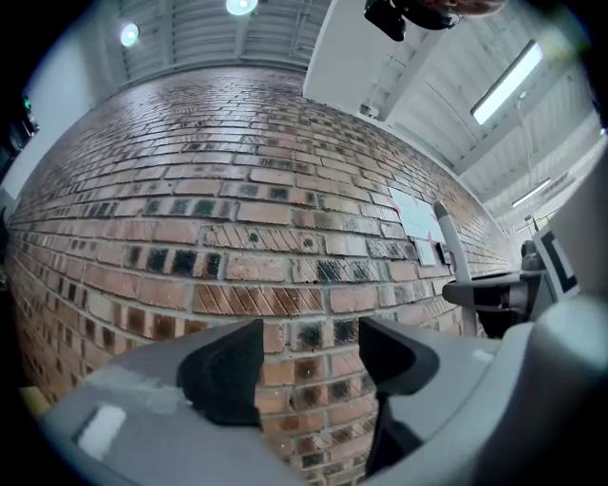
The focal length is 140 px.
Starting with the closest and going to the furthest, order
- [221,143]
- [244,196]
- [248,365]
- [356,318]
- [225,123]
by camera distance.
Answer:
[248,365], [356,318], [244,196], [221,143], [225,123]

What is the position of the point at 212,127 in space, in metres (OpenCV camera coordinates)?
(-0.357, -0.449, 0.382)

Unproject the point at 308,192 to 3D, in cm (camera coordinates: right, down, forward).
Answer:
(0.0, -14.5, 36.1)

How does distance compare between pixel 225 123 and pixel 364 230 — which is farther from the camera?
pixel 225 123

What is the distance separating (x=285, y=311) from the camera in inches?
9.41

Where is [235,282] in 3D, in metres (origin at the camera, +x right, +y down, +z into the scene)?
(-0.129, 0.062, 0.235)

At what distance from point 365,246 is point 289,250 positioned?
0.19m

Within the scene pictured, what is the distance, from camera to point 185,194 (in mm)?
267

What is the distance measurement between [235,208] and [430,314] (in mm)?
591

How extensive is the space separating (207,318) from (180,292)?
0.229 ft

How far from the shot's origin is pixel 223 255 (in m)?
0.25

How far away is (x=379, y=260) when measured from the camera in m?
0.34

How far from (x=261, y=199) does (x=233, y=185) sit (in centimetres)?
8.4

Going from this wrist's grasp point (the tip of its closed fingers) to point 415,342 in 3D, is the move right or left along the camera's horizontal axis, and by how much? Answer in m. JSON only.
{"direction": "right", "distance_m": 0.037}

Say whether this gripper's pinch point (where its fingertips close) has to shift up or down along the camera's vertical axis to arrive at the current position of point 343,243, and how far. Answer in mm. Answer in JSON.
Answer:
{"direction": "up", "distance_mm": 63}

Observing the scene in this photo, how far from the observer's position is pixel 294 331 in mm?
230

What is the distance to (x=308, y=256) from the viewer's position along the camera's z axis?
293 mm

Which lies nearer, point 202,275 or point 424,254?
point 202,275

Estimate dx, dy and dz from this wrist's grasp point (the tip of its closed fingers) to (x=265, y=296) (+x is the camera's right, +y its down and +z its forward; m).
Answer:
(-0.083, 0.033, 0.131)

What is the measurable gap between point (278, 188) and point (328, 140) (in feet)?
1.21

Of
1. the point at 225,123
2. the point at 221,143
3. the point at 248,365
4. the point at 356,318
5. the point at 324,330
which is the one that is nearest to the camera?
the point at 248,365

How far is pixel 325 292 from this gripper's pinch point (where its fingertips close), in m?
0.17

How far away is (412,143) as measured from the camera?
1000 millimetres

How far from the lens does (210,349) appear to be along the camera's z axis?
4.6 cm

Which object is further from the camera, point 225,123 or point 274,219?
point 225,123

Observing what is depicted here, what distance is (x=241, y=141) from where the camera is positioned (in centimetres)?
38.1

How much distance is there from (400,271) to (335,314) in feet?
0.73
